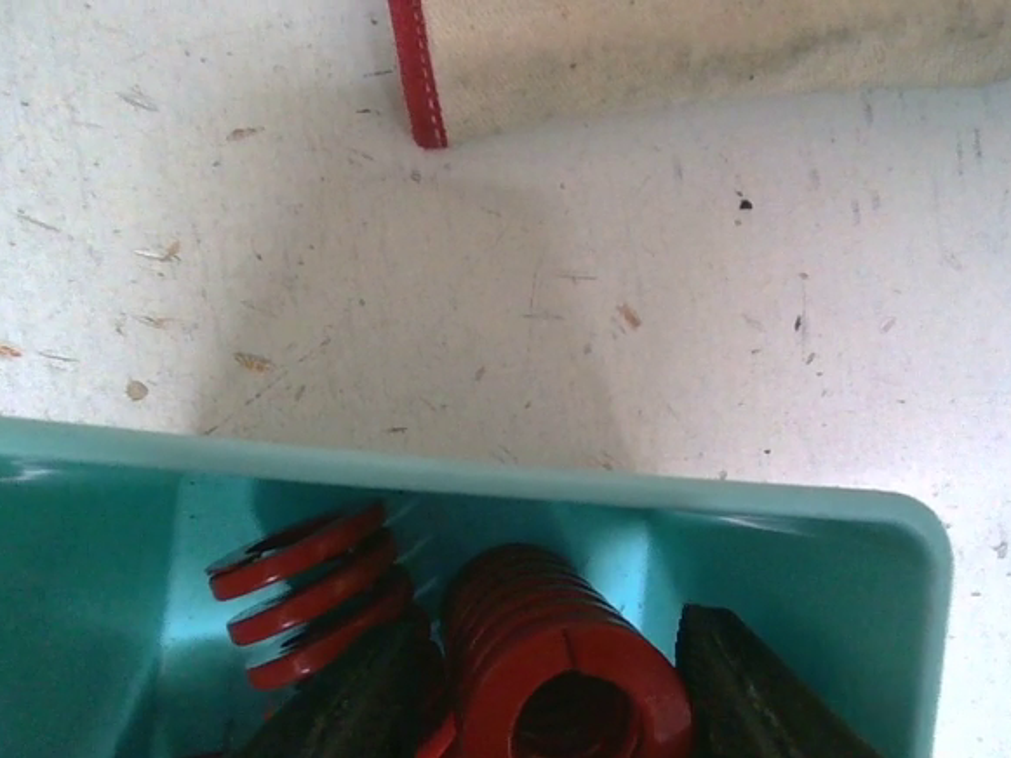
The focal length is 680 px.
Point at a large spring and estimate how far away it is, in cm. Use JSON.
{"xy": [573, 711], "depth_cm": 9.1}
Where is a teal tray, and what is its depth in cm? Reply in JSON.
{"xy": [108, 670], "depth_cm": 10.3}
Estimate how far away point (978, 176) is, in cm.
15.6
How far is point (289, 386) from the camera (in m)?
0.126
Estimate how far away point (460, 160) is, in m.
0.133
